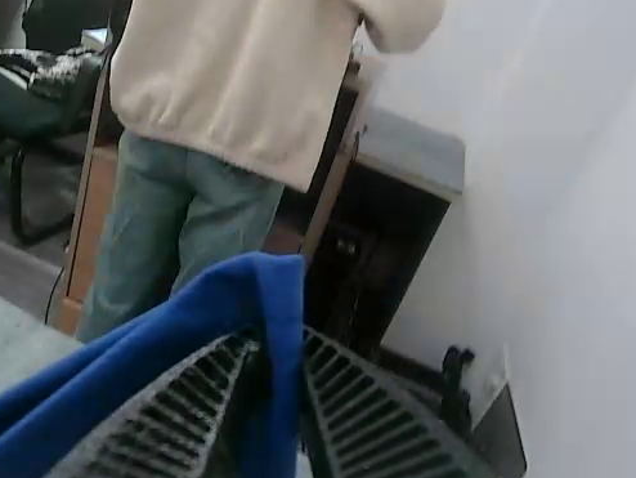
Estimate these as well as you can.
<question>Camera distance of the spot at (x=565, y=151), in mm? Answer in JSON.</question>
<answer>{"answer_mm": 1385}</answer>
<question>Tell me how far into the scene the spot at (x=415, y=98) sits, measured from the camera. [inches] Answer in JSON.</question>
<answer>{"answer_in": 63}</answer>
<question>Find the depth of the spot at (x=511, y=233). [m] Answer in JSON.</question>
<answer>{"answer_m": 1.54}</answer>
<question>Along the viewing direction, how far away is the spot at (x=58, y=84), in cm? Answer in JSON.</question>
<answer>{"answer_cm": 183}</answer>
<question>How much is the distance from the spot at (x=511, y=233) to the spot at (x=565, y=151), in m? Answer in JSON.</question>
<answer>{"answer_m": 0.26}</answer>
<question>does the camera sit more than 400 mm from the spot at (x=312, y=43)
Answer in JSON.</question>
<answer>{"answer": true}</answer>
